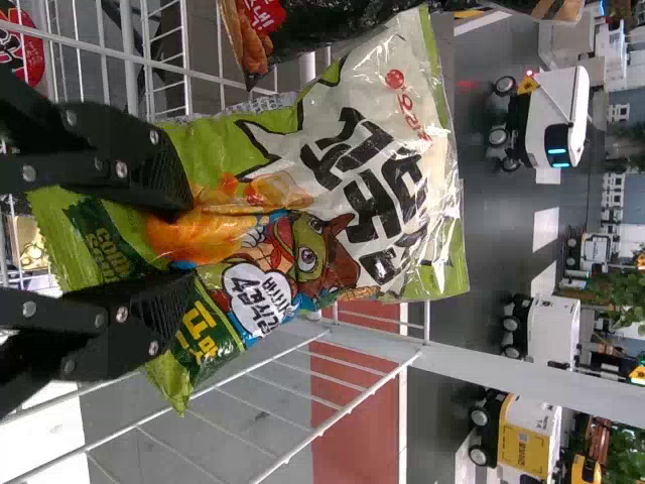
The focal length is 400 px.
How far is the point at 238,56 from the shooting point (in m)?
0.240

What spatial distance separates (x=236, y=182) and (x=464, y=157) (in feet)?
10.728

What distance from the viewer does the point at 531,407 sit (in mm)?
3526

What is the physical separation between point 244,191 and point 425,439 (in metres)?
3.195

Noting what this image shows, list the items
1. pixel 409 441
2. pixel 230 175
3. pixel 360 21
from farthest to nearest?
pixel 409 441 > pixel 360 21 > pixel 230 175

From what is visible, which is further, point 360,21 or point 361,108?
point 360,21

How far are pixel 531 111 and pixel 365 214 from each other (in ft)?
12.067

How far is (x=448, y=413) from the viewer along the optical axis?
10.531ft

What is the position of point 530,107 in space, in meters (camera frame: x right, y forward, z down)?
(1.684, 3.262, -1.098)

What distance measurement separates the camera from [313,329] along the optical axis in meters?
0.300

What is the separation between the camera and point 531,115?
325.6 cm

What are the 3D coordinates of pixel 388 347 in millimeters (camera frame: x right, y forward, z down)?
(42, 270, 73)

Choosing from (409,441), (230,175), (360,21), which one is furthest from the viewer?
(409,441)

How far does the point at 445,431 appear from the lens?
10.356ft

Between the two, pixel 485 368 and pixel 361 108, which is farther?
pixel 485 368

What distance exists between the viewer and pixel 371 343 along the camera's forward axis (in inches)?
10.91

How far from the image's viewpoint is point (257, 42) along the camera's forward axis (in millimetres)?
229

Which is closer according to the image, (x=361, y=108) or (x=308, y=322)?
(x=361, y=108)

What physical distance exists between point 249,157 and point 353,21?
12.8cm

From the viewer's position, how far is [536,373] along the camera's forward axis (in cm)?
22.3

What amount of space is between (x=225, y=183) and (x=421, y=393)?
299.1cm

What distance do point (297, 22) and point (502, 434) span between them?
415.1cm

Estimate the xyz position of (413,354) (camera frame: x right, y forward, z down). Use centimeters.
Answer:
(5.7, 26.1, 7.6)
